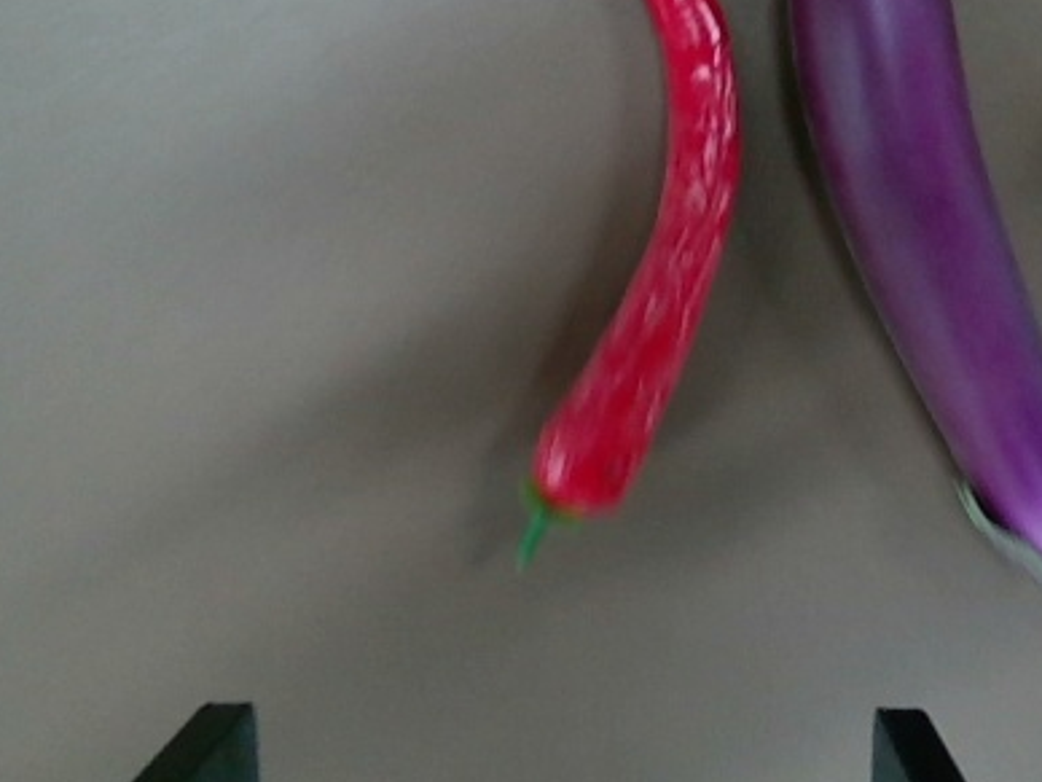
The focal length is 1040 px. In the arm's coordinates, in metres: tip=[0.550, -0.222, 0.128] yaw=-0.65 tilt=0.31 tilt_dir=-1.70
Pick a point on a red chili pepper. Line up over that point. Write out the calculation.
Red chili pepper: at (592, 444)
Going straight down, the gripper lands at: (517, 394)
Offset right in the picture ≈ 0.018 m
Offset up in the picture ≈ -0.007 m
Picture right, in the arm's axes = (cos(yaw), sin(yaw)) = (cos(-0.65), sin(-0.65)) = (0.796, -0.605)
Picture up, in the arm's axes = (-sin(yaw), cos(yaw)) = (0.605, 0.796)
Move = offset right * picture right + offset up * picture up = 0.018 * (0.796, -0.605) + (-0.007) * (0.605, 0.796) = (0.010, -0.016) m
Goal = tip + move = (0.550, -0.222) + (0.010, -0.016) = (0.560, -0.238) m
Length of the move = sqrt(0.010^2 + (-0.016)^2) = 0.019 m
Already lined up (within 0.02 m)? 0.019 < 0.02, so yes
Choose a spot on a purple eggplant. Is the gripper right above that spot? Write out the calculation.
Purple eggplant: at (879, 71)
Going straight down, the gripper lands at: (517, 394)
Offset right in the picture ≈ 0.086 m
Offset up in the picture ≈ 0.088 m
Picture right, in the arm's axes = (cos(yaw), sin(yaw)) = (cos(-0.65), sin(-0.65)) = (0.796, -0.605)
Picture up, in the arm's axes = (-sin(yaw), cos(yaw)) = (0.605, 0.796)
Move = offset right * picture right + offset up * picture up = 0.086 * (0.796, -0.605) + 0.088 * (0.605, 0.796) = (0.122, 0.018) m
Goal = tip + move = (0.550, -0.222) + (0.122, 0.018) = (0.672, -0.204) m
Length of the move = sqrt(0.122^2 + 0.018^2) = 0.123 m
Lined up (within 0.02 m)? 0.123 >= 0.02, so no
